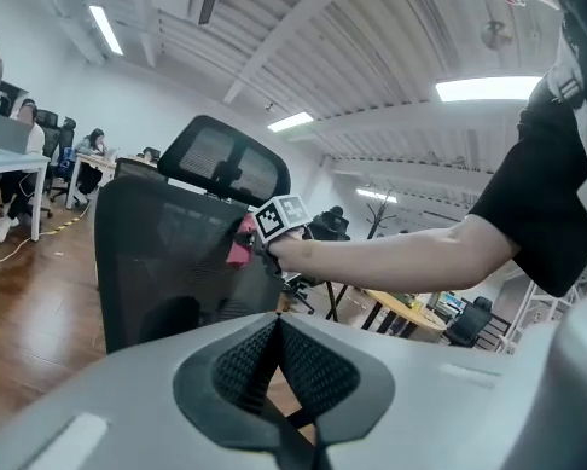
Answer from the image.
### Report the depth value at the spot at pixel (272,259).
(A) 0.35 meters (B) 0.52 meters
A

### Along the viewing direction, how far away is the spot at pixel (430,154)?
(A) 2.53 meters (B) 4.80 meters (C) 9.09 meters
A

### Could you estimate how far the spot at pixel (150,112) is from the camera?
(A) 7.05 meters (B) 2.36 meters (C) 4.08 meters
B

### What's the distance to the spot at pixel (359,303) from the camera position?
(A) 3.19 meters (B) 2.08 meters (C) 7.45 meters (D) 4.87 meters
A

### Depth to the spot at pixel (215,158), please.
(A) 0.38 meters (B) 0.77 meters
A

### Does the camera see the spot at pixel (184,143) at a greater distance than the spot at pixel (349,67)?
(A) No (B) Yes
A

